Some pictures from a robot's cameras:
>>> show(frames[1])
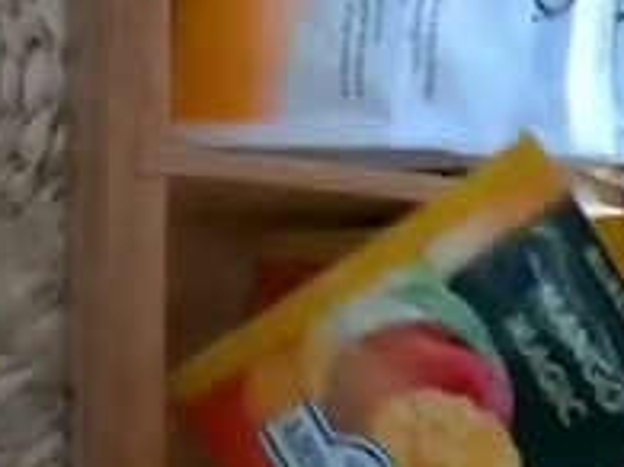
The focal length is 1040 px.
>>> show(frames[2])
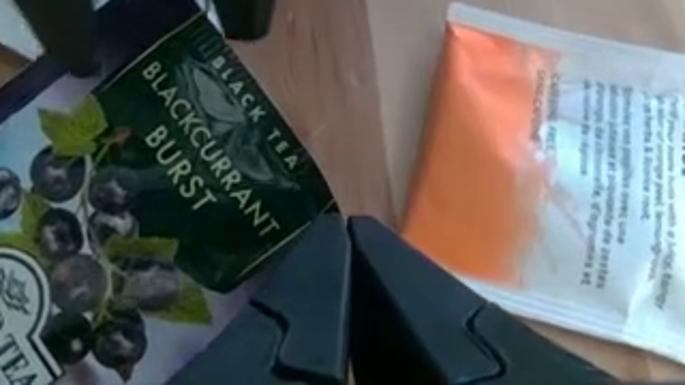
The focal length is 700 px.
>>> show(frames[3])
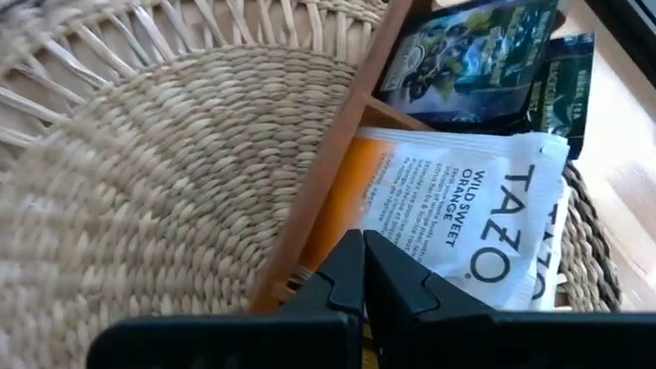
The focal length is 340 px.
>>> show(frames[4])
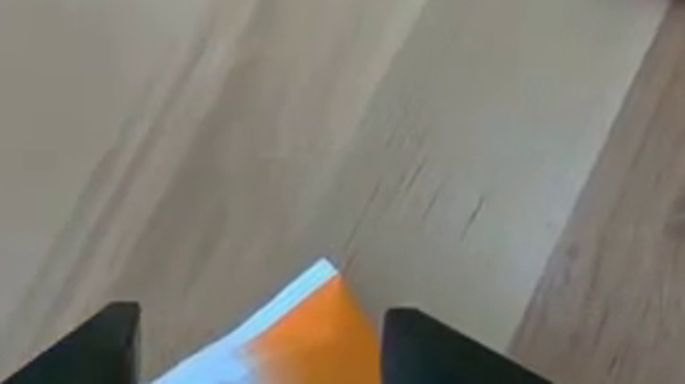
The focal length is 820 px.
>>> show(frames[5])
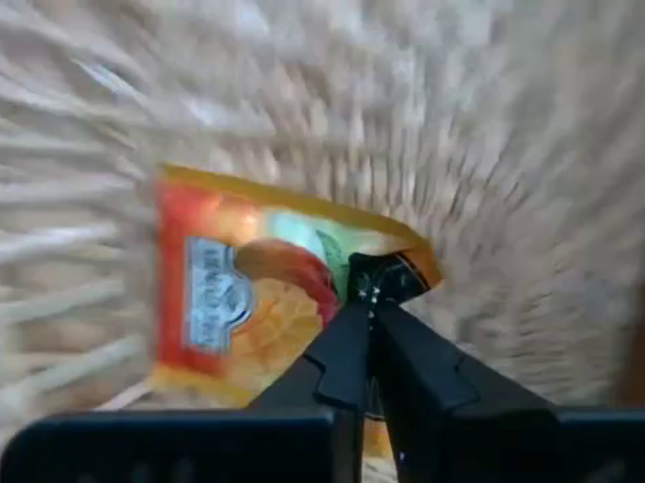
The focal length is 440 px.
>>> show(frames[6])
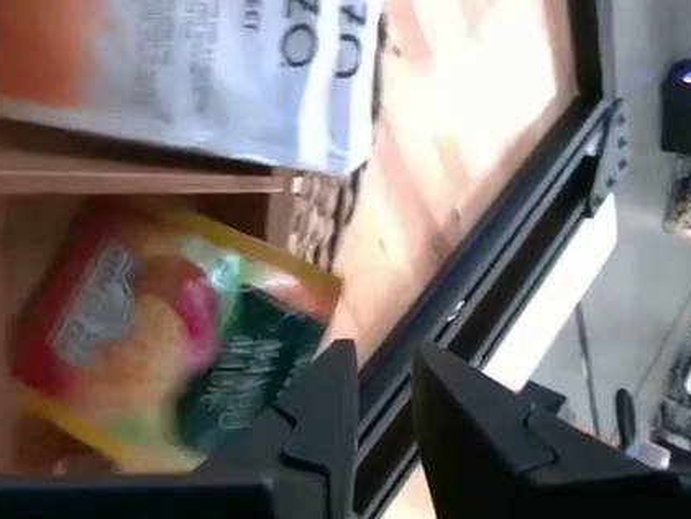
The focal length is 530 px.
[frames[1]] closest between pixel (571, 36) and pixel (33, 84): pixel (571, 36)
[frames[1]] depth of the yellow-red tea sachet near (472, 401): 15 cm
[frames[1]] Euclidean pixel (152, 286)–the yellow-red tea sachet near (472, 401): 5 cm
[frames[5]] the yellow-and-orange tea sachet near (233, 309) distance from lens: 12 cm
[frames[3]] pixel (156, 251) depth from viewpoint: 15 cm
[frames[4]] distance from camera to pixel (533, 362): 15 cm
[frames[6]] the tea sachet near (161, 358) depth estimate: 13 cm
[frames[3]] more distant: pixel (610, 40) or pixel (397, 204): pixel (610, 40)
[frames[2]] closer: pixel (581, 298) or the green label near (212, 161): the green label near (212, 161)
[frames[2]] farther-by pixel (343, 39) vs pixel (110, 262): 4 cm
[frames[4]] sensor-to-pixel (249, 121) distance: 17 cm
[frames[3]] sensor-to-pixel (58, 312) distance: 14 cm
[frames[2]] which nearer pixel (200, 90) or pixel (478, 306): pixel (478, 306)
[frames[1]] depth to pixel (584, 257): 15 cm
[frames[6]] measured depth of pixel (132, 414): 13 cm
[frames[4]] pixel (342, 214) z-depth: 16 cm
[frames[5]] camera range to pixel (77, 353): 12 cm
